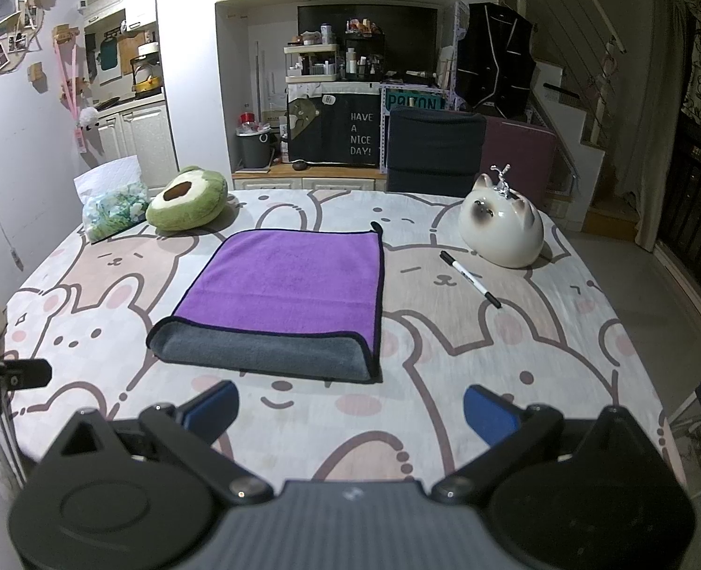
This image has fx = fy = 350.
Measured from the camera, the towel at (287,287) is 50.0 cm away.
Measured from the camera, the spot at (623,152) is 210.5 cm away.
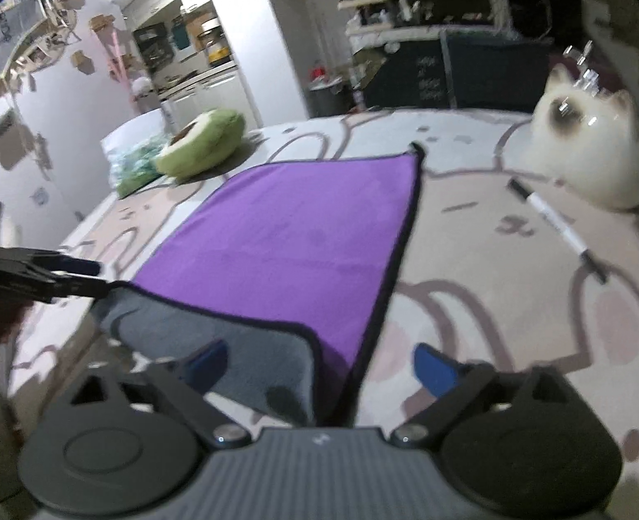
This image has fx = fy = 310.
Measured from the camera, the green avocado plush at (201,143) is 44.8 cm away.
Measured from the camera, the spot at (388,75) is 171.2 cm away.
